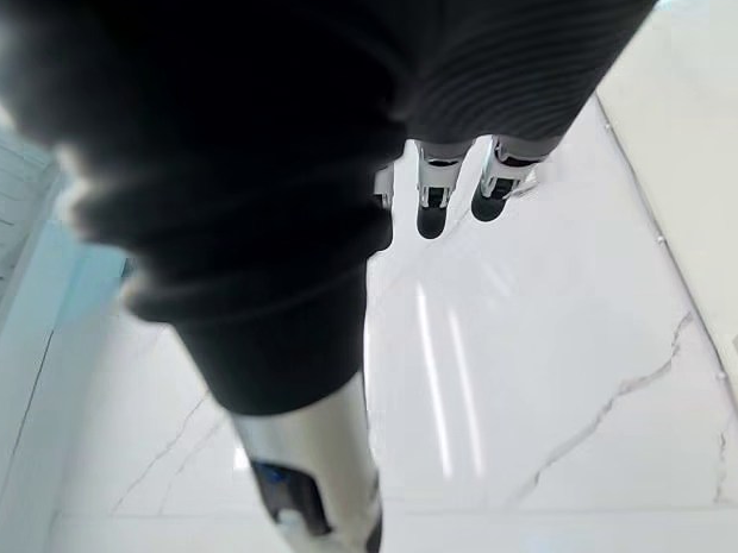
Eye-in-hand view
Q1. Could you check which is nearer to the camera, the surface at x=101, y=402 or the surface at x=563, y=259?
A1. surface at x=563, y=259

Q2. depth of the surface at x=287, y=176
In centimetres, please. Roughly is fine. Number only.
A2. 5

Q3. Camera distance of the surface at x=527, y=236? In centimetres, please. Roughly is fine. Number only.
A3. 68

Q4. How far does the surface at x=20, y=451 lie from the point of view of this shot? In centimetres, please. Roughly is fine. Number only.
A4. 104

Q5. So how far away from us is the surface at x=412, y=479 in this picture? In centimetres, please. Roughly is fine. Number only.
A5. 63

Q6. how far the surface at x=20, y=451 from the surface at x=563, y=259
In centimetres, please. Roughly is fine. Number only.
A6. 158

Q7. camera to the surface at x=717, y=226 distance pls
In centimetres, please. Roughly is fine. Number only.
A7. 54

